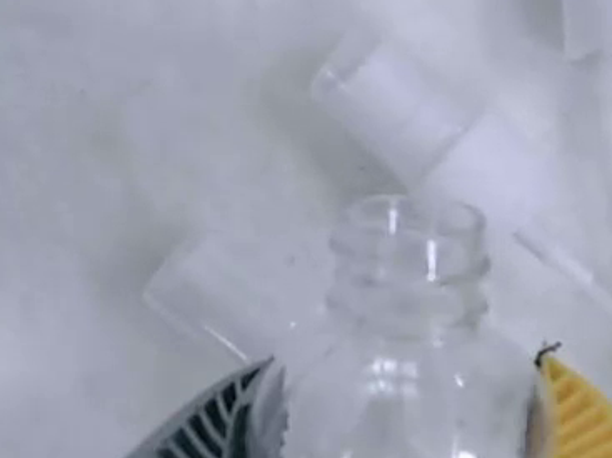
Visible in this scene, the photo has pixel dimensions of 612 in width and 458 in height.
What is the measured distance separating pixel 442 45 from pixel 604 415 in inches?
2.90

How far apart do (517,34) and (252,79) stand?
0.161 feet

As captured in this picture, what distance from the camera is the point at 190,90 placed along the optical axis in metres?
0.142

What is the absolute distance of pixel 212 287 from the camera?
0.471 ft

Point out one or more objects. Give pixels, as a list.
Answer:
- open bottle [406, 275]

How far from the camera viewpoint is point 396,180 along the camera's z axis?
14.0 cm

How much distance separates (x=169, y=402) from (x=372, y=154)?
0.203ft

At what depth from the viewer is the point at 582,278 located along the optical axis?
13.9 centimetres

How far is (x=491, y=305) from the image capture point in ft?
0.462

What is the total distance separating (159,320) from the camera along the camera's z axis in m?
0.146

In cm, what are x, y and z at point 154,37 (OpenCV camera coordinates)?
(-2.7, -3.5, 14.2)

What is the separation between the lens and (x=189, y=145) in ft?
0.469

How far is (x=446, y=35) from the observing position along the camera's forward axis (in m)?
0.138

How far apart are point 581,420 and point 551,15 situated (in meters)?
0.074

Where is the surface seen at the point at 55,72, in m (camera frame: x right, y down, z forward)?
(-0.045, -0.028, 0.143)
